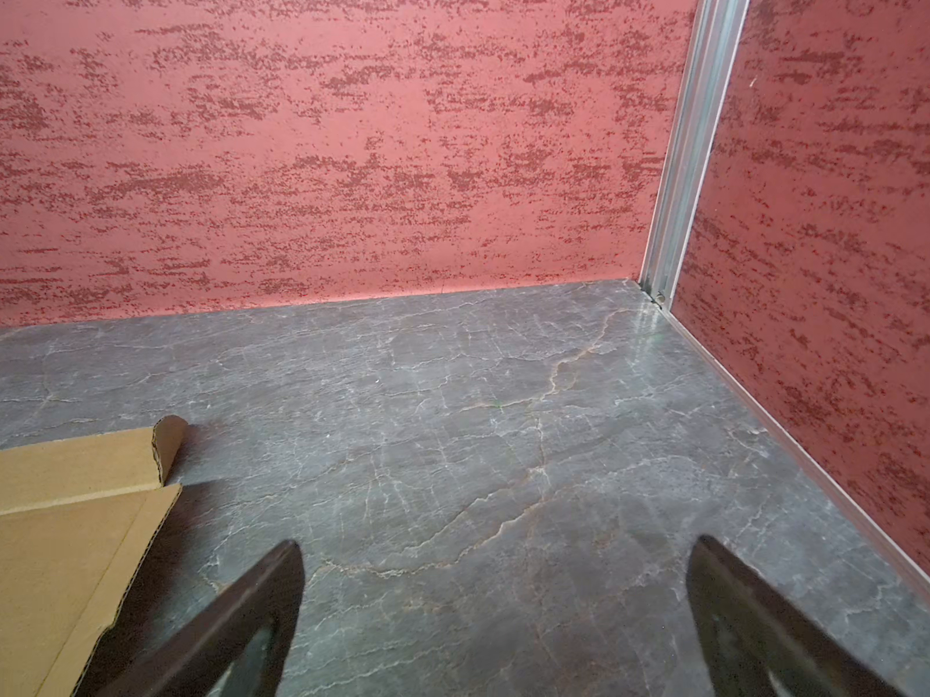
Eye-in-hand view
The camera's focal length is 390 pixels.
fingertips to the cardboard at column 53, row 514 along approach axis	0.109 m
the cardboard offset from gripper (L/R)	left by 0.265 m
